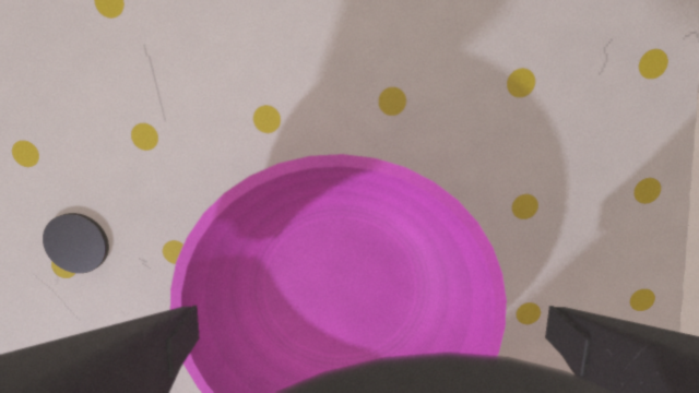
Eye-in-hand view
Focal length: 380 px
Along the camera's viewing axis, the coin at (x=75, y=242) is 12 cm out.
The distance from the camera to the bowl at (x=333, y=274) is 12 cm.
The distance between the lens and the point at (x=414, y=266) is 12 cm.
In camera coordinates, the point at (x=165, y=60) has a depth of 11 cm.
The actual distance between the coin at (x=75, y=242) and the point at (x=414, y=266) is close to 11 cm.
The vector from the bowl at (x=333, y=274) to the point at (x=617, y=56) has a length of 10 cm.
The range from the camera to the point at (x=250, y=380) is 12 cm.
